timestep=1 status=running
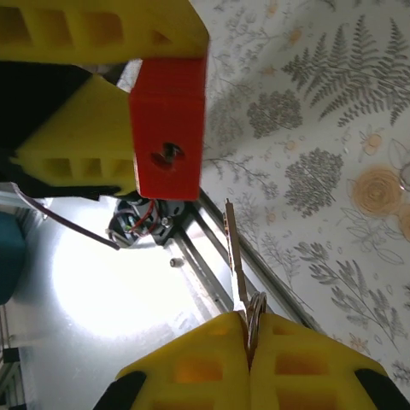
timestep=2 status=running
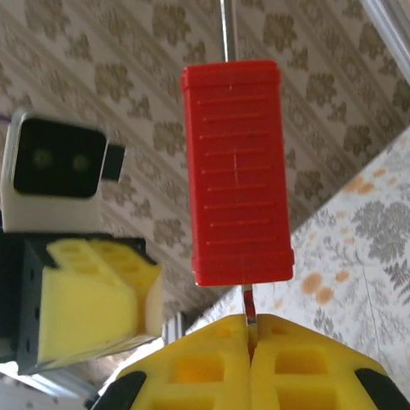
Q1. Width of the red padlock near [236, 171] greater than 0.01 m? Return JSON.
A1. {"value": true}

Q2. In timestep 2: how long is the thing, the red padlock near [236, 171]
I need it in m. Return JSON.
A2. {"value_m": 0.048}

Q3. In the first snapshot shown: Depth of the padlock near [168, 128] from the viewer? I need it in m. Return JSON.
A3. {"value_m": 0.093}

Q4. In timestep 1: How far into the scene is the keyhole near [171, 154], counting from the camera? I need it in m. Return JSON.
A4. {"value_m": 0.102}

